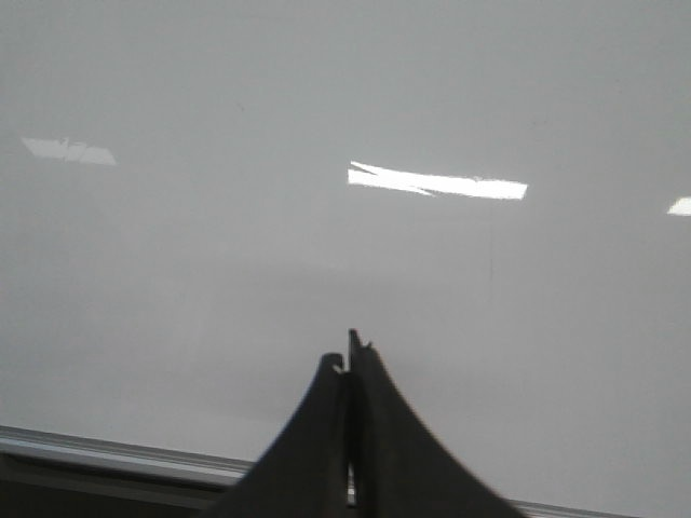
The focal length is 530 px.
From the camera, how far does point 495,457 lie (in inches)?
13.17

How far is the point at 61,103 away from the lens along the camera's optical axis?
36.8 centimetres

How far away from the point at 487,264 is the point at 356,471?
26.3 centimetres

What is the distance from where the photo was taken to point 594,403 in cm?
33.0

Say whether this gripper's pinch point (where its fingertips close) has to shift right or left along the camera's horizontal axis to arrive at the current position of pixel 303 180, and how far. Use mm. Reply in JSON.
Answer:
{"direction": "left", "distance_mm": 28}

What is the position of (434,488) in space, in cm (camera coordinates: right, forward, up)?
(1.1, 6.6, -3.0)

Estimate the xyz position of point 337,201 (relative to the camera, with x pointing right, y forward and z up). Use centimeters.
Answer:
(-0.3, 34.8, 3.0)

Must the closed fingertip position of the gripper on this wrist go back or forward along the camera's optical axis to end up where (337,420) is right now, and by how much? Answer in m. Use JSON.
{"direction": "back", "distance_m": 0.032}

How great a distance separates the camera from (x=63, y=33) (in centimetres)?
36.7

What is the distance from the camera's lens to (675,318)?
327 mm

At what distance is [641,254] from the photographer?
0.330 metres

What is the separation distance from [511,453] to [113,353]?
0.878 ft

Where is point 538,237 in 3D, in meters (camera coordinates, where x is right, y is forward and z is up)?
(0.124, 0.336, 0.005)

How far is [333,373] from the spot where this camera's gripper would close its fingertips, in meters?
0.019

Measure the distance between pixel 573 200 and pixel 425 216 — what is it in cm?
9.2

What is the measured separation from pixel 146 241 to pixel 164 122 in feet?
0.266

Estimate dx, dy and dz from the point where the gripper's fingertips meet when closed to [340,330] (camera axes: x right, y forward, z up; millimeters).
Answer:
(-4, 227, -23)

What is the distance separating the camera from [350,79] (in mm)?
350

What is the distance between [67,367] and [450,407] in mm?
259

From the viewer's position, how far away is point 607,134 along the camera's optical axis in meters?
0.335

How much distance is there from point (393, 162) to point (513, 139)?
7.7 centimetres

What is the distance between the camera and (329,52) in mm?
351
